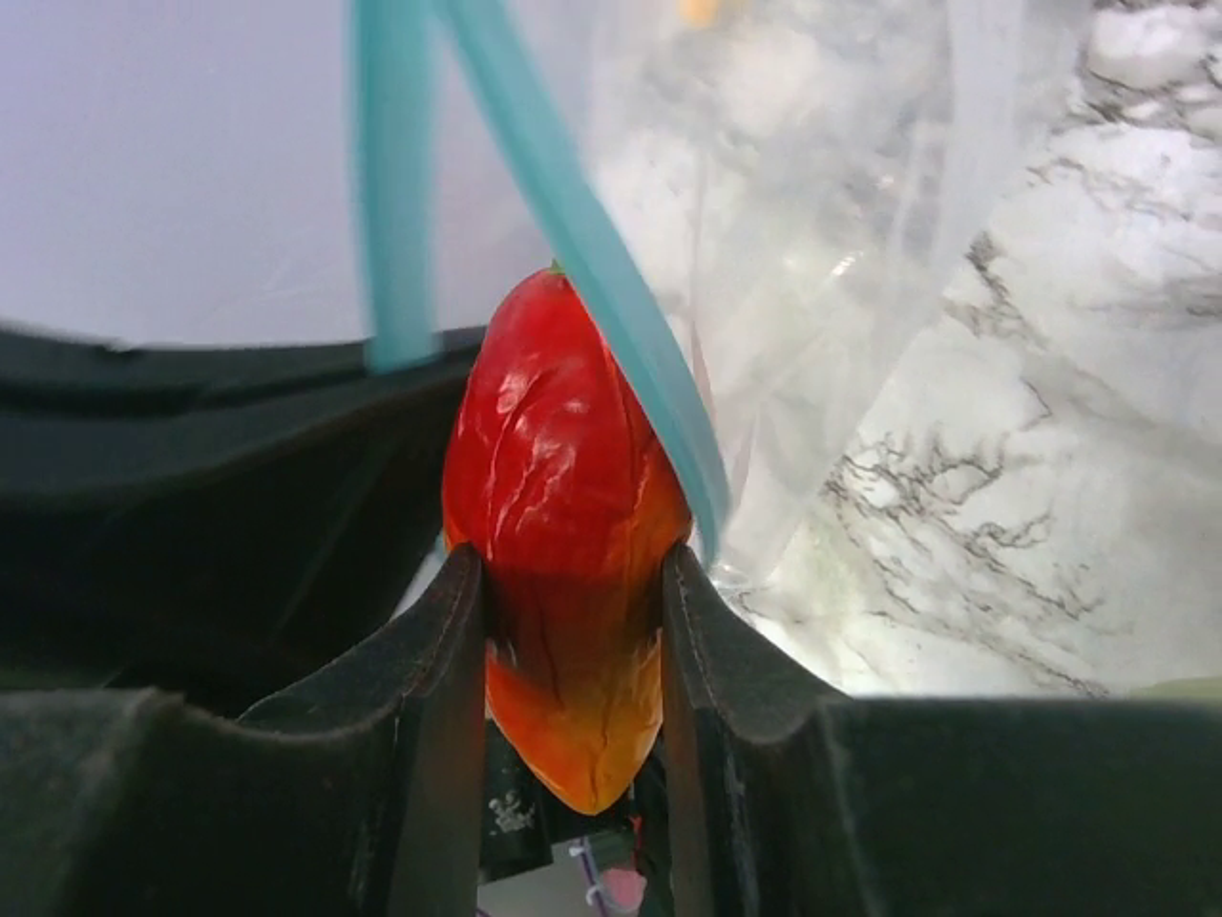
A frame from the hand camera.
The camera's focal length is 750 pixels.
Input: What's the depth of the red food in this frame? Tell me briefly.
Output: The red food sits about 0.125 metres away.
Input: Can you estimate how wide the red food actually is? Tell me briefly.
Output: Approximately 0.037 metres.
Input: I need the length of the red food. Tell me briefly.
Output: That's around 0.097 metres.
